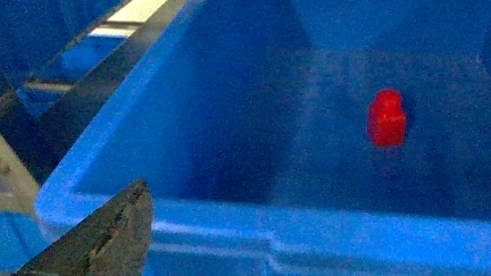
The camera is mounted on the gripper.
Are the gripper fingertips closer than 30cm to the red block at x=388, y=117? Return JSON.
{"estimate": false}

